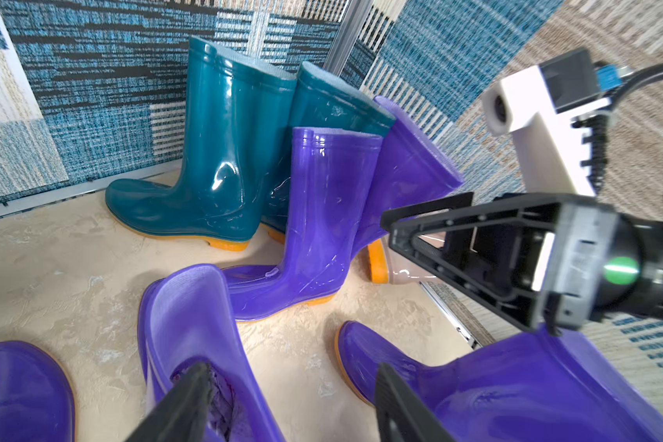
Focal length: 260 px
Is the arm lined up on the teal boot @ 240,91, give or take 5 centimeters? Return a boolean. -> False
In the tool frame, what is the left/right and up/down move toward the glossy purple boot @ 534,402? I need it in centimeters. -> Right by 23.0 centimeters and down by 16.5 centimeters
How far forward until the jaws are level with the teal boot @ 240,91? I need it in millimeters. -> Approximately 307 millimeters
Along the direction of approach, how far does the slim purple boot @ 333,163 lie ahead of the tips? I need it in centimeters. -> Approximately 28.7 centimeters
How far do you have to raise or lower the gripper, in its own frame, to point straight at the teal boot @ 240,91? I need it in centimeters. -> Up by 8.1 centimeters
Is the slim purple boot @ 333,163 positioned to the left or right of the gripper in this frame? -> Right
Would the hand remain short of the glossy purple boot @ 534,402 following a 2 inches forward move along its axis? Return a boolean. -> True
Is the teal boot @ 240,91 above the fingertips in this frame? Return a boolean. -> True
